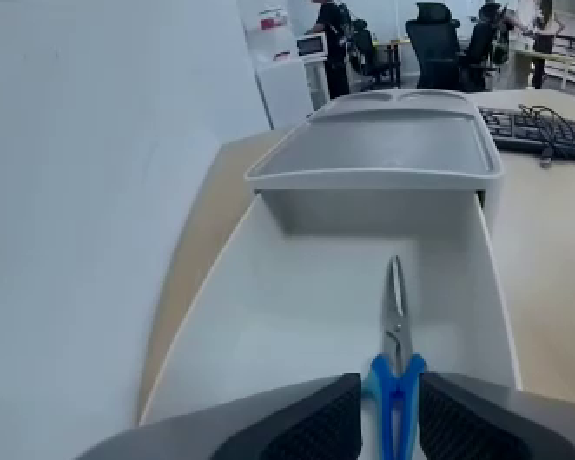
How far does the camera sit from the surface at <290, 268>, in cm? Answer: 22 centimetres
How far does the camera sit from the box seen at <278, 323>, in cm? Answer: 18 centimetres
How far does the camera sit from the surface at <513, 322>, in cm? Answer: 12 centimetres
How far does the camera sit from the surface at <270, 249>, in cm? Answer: 22 centimetres
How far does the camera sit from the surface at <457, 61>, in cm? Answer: 160 centimetres
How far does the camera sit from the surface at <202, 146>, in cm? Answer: 54 centimetres
